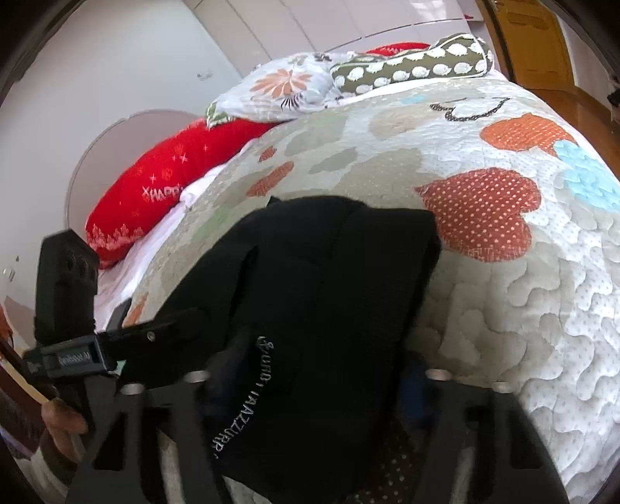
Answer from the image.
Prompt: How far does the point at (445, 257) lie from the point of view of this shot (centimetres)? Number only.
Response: 12

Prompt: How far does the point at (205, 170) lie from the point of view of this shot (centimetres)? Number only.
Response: 69

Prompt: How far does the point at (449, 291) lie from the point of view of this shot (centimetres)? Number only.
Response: 11

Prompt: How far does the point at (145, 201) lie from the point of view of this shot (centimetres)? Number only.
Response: 66

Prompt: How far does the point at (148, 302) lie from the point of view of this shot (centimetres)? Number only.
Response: 31

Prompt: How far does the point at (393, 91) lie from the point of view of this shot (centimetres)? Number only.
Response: 40

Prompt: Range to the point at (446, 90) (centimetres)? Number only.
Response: 29

